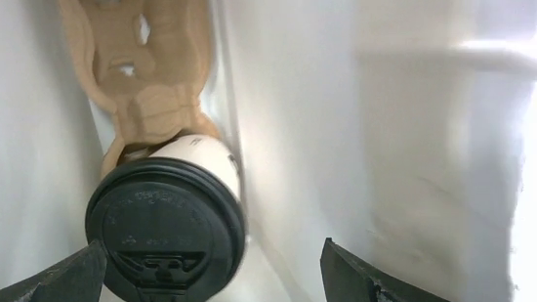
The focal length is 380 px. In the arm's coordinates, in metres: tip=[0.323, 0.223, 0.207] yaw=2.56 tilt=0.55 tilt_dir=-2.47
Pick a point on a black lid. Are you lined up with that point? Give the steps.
Black lid: at (167, 221)
Going straight down, the gripper lands at: (197, 209)
Gap right in the picture ≈ -0.015 m
Gap up in the picture ≈ -0.006 m
Picture right, in the arm's axes = (cos(yaw), sin(yaw)) = (cos(2.56), sin(2.56)) = (-0.836, 0.549)
Picture up, in the arm's axes = (-sin(yaw), cos(yaw)) = (-0.549, -0.836)
Move = gap right × picture right + gap up × picture up = -0.015 × (-0.836, 0.549) + (-0.006) × (-0.549, -0.836) = (0.016, -0.003) m
Target = tip + move = (0.323, 0.223) + (0.016, -0.003) = (0.339, 0.220) m
Distance to move = √(0.016² + (-0.003)²) = 0.016 m
Lined up (within 0.02 m)? 0.016 < 0.02, so yes
